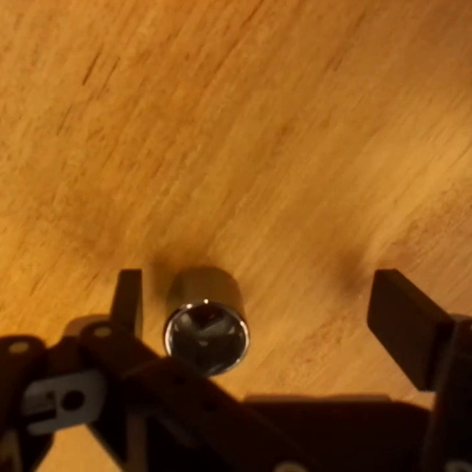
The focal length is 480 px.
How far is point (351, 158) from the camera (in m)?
0.157
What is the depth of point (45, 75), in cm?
15.3
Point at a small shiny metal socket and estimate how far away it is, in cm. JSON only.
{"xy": [208, 333], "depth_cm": 15.5}
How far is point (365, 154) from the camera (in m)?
0.156
